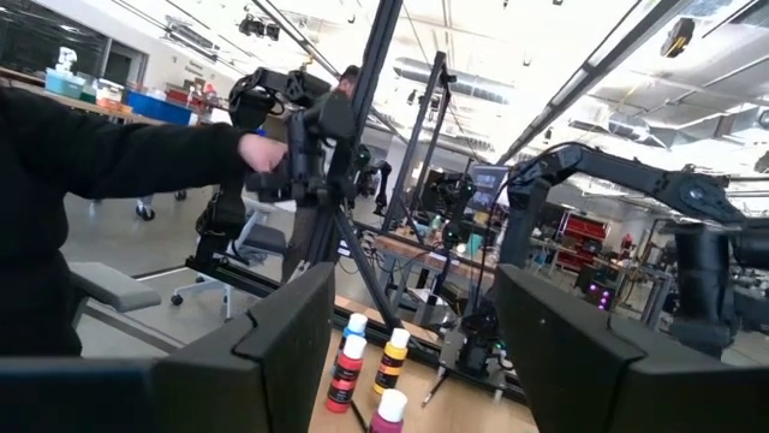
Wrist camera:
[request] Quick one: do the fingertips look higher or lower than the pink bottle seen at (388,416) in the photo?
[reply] higher
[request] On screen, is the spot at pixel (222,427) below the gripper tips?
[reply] yes
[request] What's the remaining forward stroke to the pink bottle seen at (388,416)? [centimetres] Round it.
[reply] 21 cm
